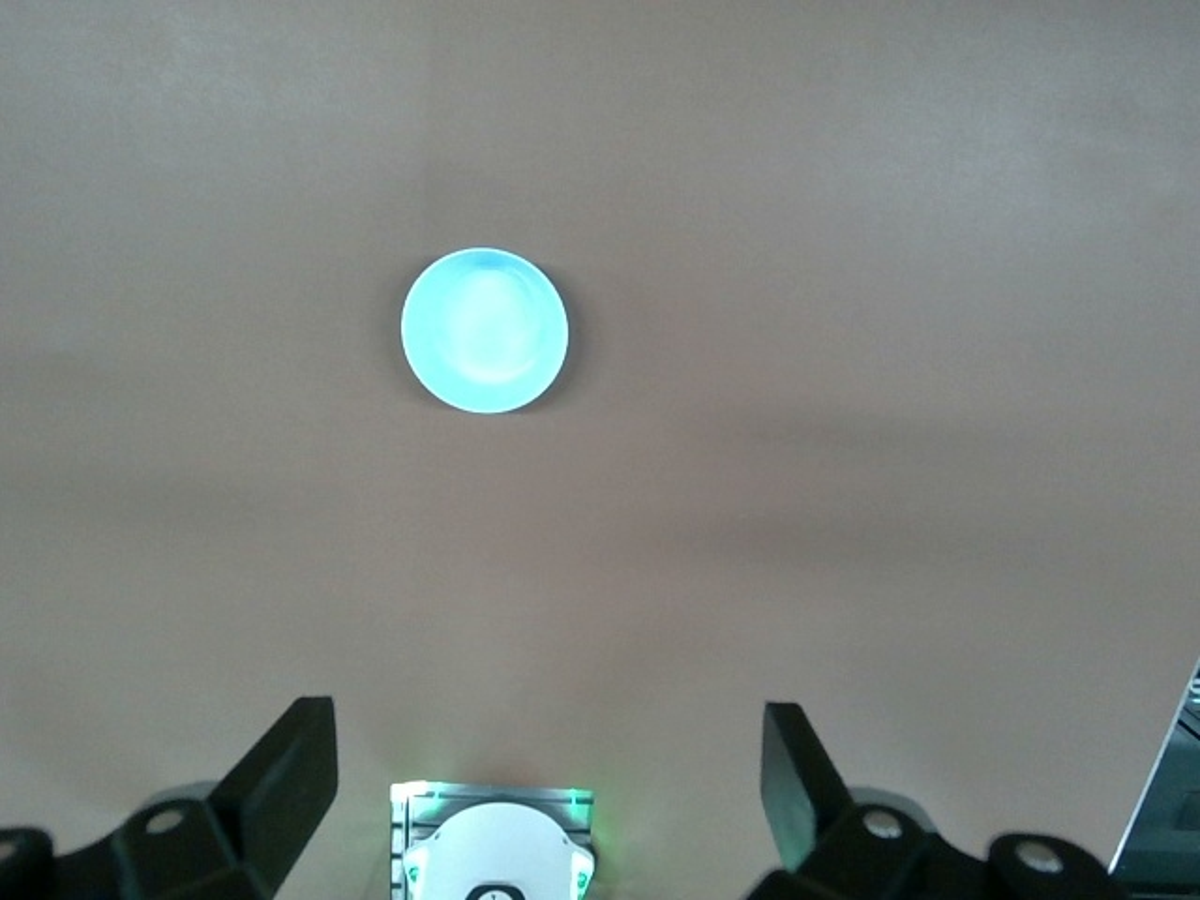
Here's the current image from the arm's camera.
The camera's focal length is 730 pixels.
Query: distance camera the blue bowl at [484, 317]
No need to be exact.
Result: It's about 22 in away.
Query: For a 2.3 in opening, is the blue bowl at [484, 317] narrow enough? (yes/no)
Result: no
